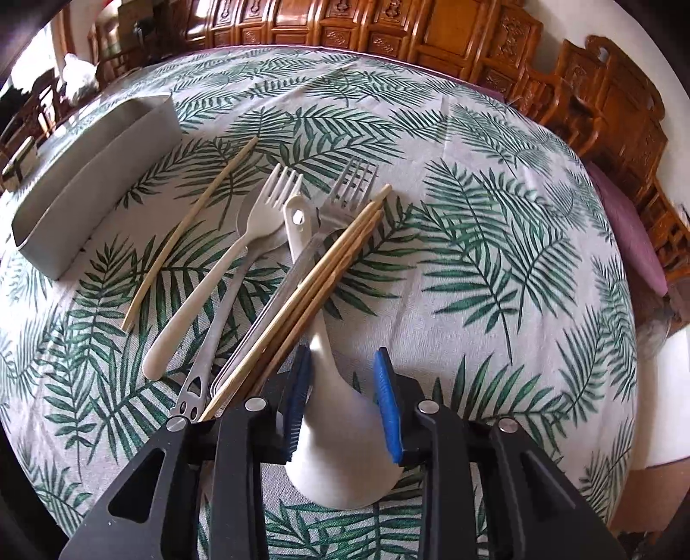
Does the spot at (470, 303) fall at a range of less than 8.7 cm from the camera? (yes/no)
No.
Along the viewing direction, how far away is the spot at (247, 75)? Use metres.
0.303 m.
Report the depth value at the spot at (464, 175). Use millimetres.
210 mm.
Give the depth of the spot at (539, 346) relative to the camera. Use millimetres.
141 mm.
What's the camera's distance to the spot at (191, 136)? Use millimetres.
211 mm.
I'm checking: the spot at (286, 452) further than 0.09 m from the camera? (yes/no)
No.
